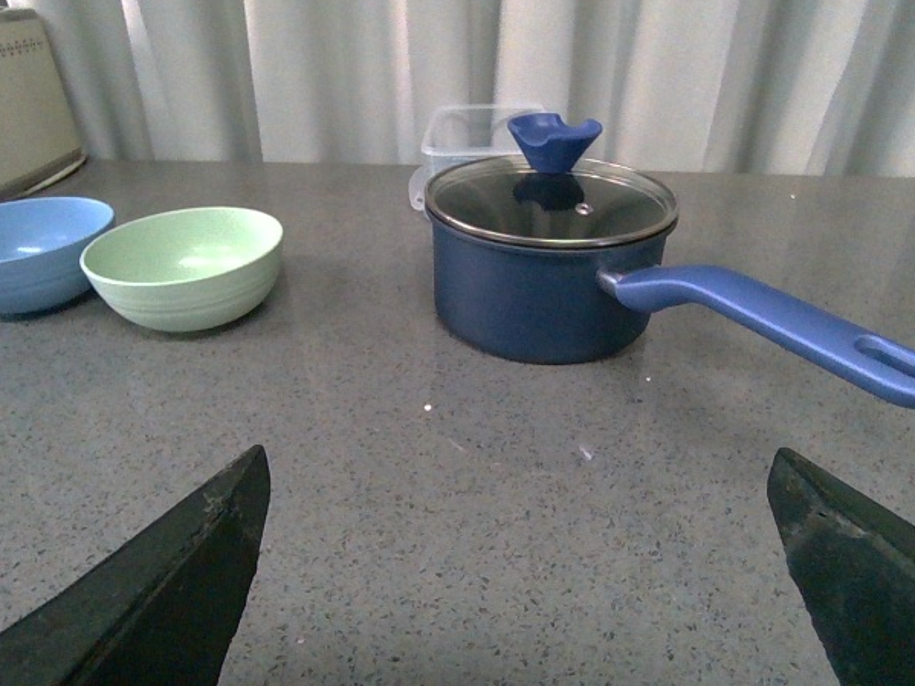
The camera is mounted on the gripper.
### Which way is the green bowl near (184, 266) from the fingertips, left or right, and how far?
22.4 cm left

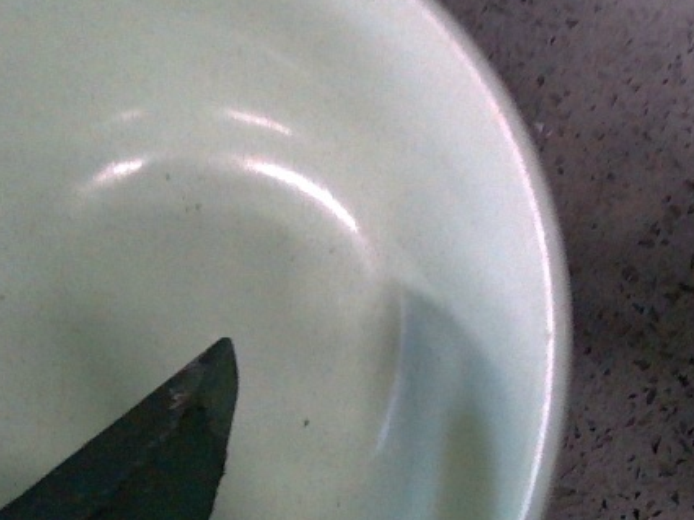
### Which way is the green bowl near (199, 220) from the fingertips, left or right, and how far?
5.5 cm left

